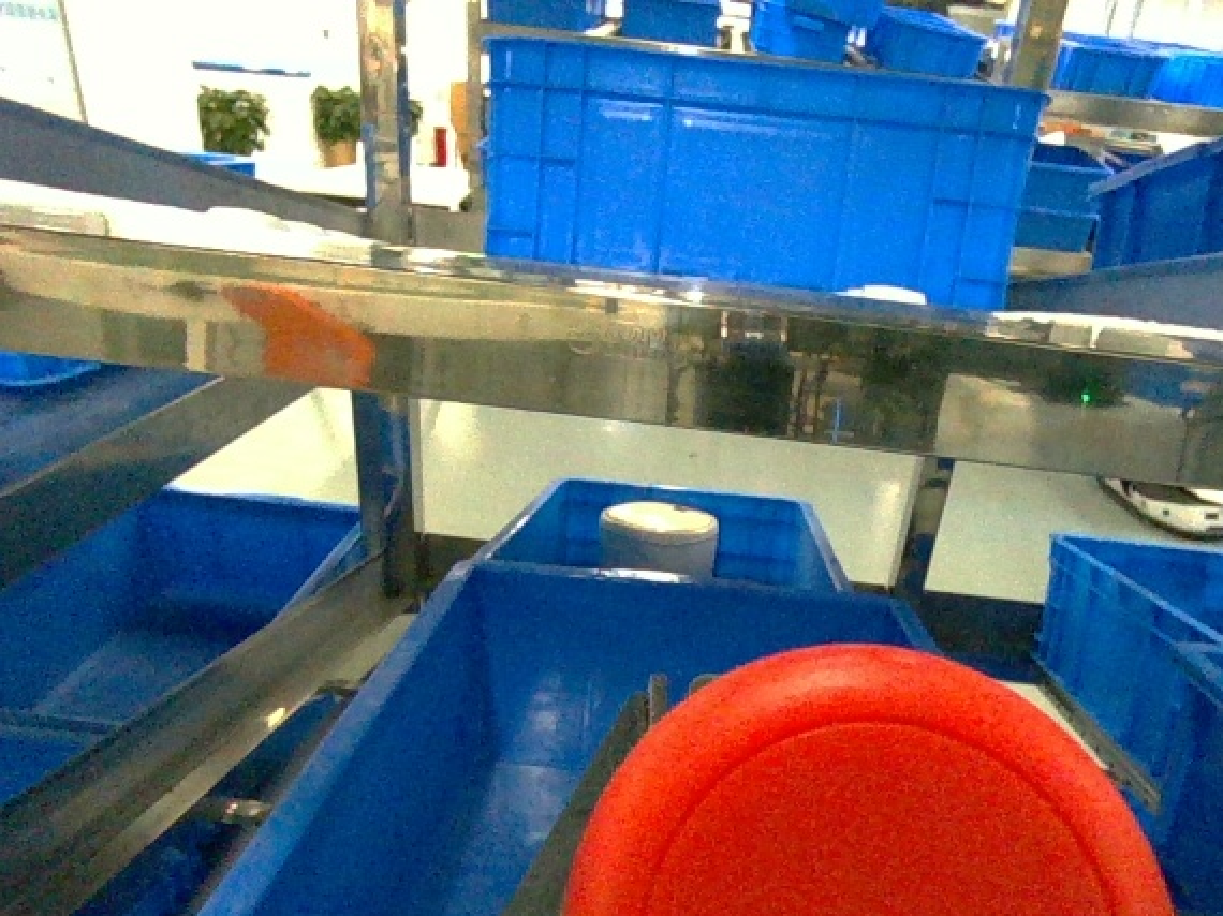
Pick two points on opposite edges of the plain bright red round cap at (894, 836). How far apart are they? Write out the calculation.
Actual size ≈ 4.2 cm
Edges: (582, 836), (1144, 836)
Size in the image = 1144 − 582 = 562 px
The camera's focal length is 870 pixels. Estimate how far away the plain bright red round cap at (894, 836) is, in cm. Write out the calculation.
Depth = focal length × actual size ÷ size in the image = 870 × 4.2 ÷ 562 = 6.5 cm
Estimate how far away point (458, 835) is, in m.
0.609
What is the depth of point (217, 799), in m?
0.694
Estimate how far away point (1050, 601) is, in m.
1.092
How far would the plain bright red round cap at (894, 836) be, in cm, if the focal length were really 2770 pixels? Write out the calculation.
Depth = focal length × actual size ÷ size in the image = 2770 × 4.2 ÷ 562 = 20.7 cm
